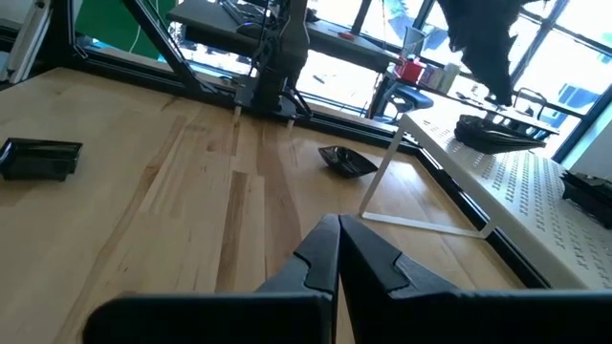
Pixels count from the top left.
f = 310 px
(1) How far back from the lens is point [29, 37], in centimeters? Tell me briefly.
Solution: 45.8 centimeters from the camera.
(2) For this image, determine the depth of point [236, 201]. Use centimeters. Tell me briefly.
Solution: It's roughly 37.7 centimeters from the lens.
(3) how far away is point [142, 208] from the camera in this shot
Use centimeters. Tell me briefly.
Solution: Close to 31.6 centimeters.
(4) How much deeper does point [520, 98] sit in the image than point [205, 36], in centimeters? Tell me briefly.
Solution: Around 276.6 centimeters deeper.
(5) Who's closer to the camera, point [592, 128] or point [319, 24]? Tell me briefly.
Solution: Point [319, 24], I think.
